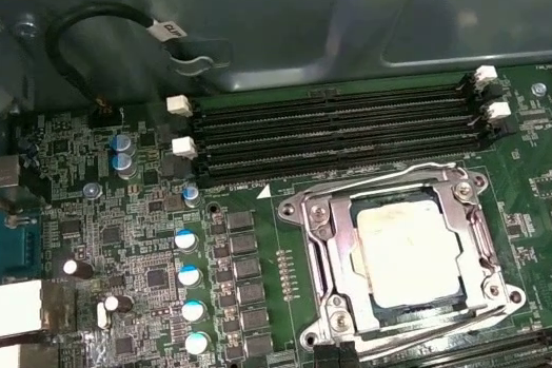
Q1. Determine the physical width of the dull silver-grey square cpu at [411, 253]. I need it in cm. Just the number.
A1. 4.9

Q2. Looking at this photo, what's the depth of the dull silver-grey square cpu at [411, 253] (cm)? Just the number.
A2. 18.0

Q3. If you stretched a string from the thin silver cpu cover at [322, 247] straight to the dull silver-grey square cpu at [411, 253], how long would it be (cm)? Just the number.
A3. 3.8

